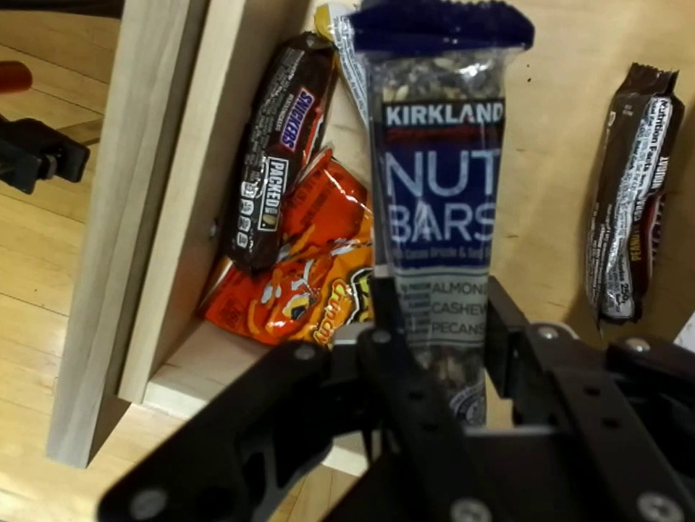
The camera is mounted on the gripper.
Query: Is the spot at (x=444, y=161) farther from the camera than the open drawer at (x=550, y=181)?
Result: no
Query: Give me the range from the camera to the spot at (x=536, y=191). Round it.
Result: around 0.29 meters
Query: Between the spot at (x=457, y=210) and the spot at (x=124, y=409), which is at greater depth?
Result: the spot at (x=124, y=409)
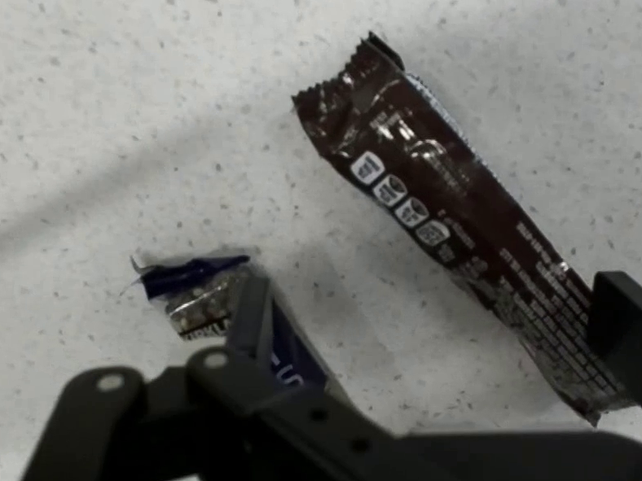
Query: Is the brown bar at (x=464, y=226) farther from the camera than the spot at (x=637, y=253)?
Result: no
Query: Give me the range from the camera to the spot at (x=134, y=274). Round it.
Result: around 0.22 meters
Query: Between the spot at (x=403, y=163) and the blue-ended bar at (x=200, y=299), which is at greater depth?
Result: the blue-ended bar at (x=200, y=299)
